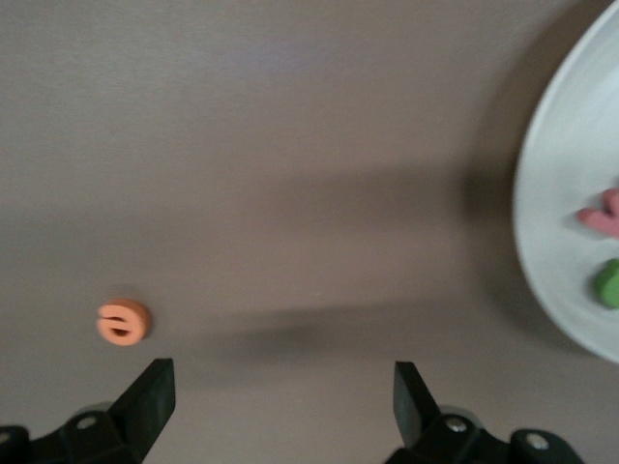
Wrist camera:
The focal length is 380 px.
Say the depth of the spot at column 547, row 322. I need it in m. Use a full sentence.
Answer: The spot at column 547, row 322 has a depth from the camera of 0.207 meters.
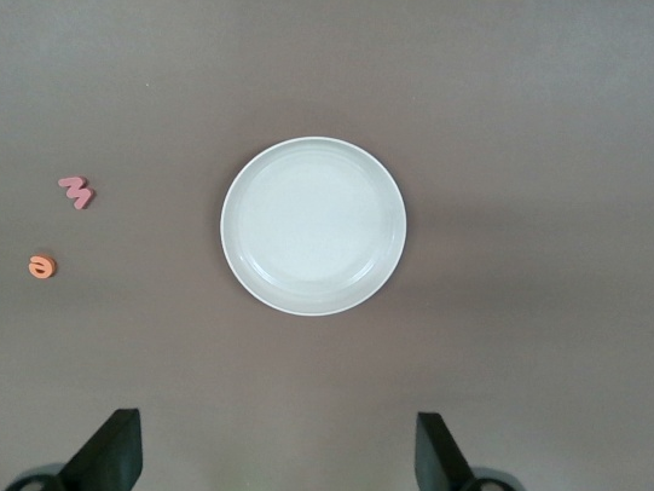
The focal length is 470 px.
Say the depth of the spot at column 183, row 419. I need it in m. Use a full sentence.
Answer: The spot at column 183, row 419 has a depth from the camera of 0.588 meters.
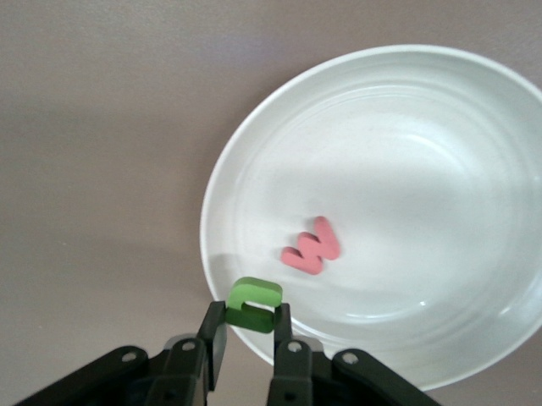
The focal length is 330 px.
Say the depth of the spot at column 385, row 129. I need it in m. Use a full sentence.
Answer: The spot at column 385, row 129 has a depth from the camera of 0.172 meters.
